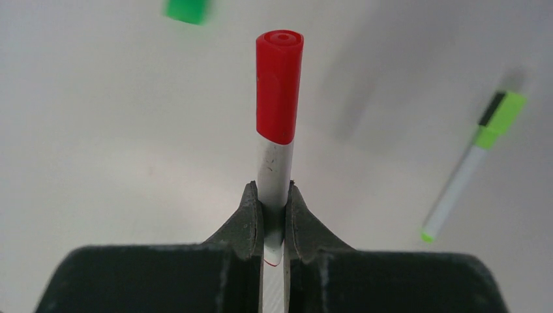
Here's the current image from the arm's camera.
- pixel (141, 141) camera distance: 0.22m
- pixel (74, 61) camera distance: 0.22m
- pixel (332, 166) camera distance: 0.20m
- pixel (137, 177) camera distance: 0.23m
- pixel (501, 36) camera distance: 0.17m
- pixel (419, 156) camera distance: 0.19m
